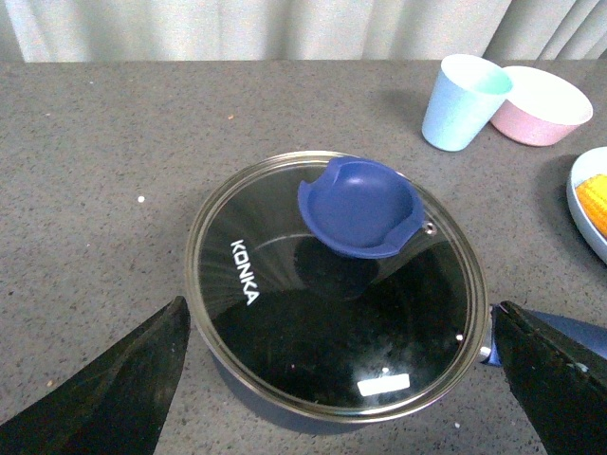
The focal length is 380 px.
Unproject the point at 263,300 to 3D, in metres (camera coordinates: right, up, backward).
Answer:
(-0.020, -0.034, -0.192)

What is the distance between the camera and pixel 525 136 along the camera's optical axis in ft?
1.488

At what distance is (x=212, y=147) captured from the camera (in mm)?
383

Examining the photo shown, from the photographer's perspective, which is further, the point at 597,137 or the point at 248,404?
the point at 597,137

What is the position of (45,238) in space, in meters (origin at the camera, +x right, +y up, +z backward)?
(-0.201, -0.004, -0.293)

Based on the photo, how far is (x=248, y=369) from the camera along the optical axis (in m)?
0.169

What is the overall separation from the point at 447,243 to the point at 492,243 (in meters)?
0.157

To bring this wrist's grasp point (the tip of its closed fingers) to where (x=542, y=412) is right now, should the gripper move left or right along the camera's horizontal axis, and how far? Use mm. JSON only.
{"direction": "right", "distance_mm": 44}

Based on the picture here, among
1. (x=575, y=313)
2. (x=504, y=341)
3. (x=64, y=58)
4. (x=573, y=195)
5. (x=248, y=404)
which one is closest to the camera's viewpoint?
(x=504, y=341)

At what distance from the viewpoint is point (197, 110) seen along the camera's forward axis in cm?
41.7

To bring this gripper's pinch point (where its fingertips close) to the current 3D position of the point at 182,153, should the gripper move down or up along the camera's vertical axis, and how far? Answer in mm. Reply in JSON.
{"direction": "up", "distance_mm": 100}

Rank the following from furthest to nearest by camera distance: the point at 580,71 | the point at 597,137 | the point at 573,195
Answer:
the point at 580,71
the point at 597,137
the point at 573,195

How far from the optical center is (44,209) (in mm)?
309

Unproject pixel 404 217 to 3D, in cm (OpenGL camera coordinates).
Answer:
(4.9, 0.7, -18.3)

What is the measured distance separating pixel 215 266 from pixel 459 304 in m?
0.135

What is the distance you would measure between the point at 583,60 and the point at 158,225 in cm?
75.2

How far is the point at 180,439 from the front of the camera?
22.2cm

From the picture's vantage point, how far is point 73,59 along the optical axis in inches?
17.43

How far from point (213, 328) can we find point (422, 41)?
55.7cm

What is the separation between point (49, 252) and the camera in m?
0.285

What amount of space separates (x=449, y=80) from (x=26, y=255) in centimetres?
40.4

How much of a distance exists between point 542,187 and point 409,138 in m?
0.158

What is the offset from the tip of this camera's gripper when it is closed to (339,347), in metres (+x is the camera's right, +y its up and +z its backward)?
(0.009, -0.034, -0.082)

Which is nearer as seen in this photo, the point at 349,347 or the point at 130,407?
the point at 130,407

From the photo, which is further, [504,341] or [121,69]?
[121,69]

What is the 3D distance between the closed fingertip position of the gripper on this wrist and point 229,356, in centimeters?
8.8

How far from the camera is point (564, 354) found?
0.076 meters
